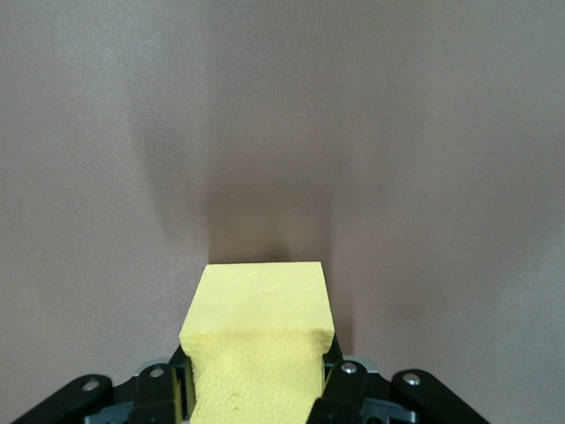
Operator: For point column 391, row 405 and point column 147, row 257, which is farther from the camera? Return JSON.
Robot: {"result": "point column 147, row 257"}
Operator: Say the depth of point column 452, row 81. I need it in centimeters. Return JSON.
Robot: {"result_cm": 17.9}
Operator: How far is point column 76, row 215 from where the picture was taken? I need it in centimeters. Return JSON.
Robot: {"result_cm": 17.0}
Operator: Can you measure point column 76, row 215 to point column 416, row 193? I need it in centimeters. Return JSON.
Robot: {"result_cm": 17.9}
